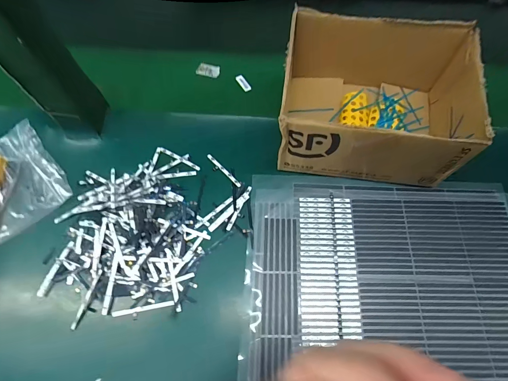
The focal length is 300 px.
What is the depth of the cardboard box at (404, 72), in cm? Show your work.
Endpoints: (278, 119), (491, 119)
Actual span: about 25.0 cm
Span in pixels = 491 - 278 = 213 px
Depth = focal length * actual span / span in pixels = 300 * 25.0 / 213 = 35.2 cm
